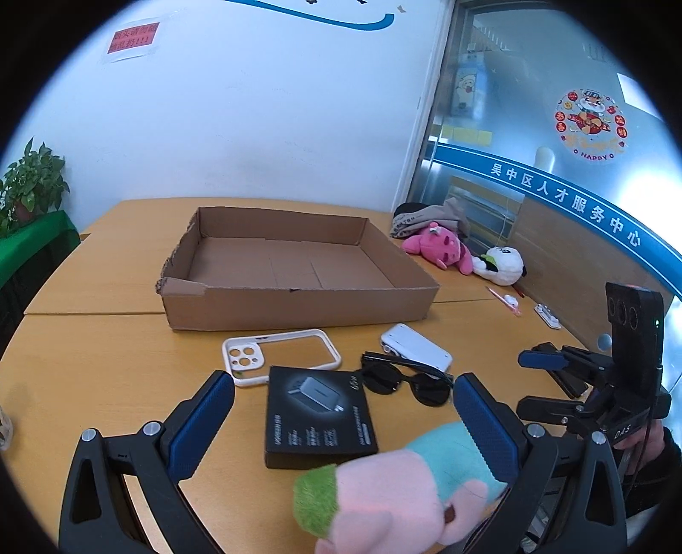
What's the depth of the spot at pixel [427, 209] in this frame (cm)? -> 83.3
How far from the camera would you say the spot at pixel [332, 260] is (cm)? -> 59.2
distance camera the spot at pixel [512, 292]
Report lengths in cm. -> 72.9
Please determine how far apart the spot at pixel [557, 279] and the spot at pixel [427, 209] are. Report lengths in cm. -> 52.3
